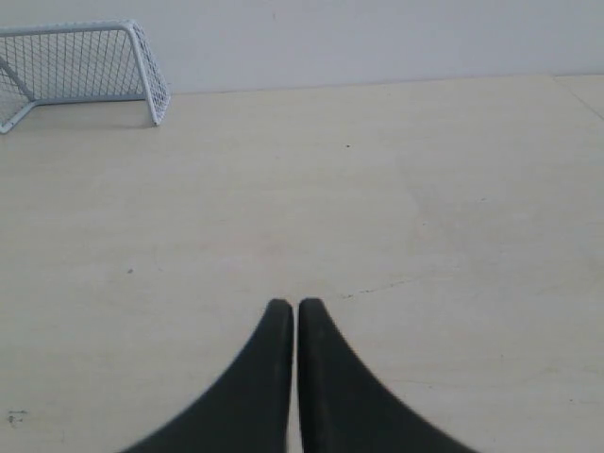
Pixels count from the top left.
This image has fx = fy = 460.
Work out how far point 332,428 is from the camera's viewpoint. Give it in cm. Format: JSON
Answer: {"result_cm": 6.4}
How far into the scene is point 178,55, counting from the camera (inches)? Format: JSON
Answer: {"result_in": 24.7}
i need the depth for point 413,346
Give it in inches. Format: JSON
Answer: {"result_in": 12.2}
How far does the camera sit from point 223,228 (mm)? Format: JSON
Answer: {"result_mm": 420}
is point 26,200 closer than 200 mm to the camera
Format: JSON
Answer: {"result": false}
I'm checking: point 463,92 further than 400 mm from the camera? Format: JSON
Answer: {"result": true}
